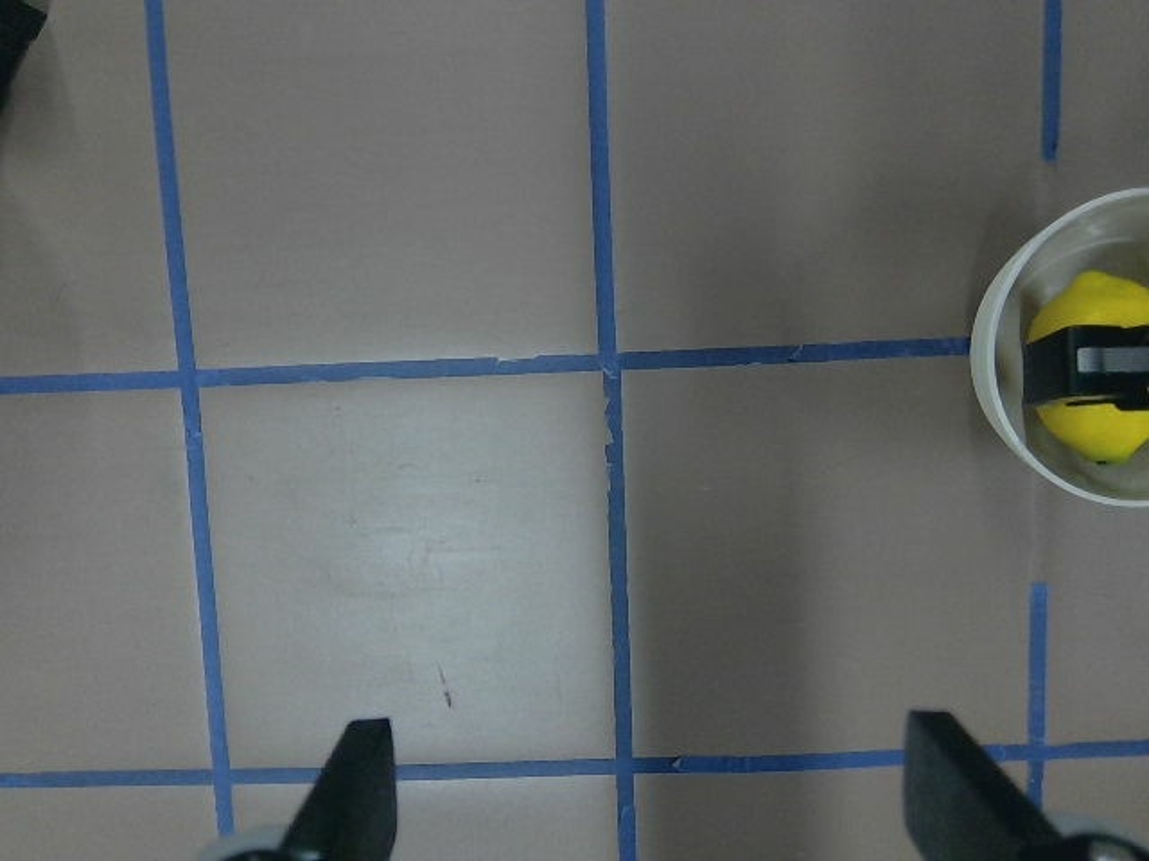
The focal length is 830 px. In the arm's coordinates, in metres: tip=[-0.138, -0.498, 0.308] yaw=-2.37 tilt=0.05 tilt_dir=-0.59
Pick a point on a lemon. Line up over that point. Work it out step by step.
Lemon: at (1103, 431)
Spot straight below the gripper: (612, 499)
Offset right in the picture ~ 0.244 m
Offset up in the picture ~ 0.037 m
Picture right, in the arm's axes = (cos(yaw), sin(yaw)) = (cos(-2.37), sin(-2.37)) = (-0.717, -0.697)
Picture up, in the arm's axes = (-sin(yaw), cos(yaw)) = (0.697, -0.717)
Move = offset right * picture right + offset up * picture up = 0.244 * (-0.717, -0.697) + 0.037 * (0.697, -0.717) = (-0.149, -0.197) m
Goal = tip + move = (-0.138, -0.498) + (-0.149, -0.197) = (-0.287, -0.695) m
Length of the move = sqrt((-0.149)**2 + (-0.197)**2) = 0.247 m
Lined up before the move (within 0.02 m)? 0.247 >= 0.02, so no
